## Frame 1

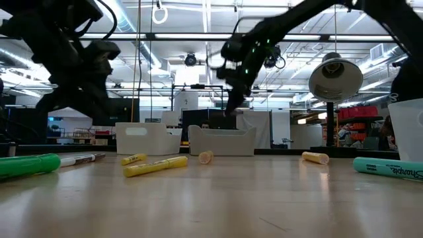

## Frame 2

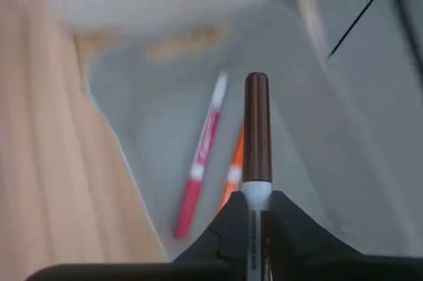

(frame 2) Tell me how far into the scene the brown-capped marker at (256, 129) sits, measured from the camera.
11.1 cm
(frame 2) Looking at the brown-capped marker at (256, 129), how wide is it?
1.1 cm
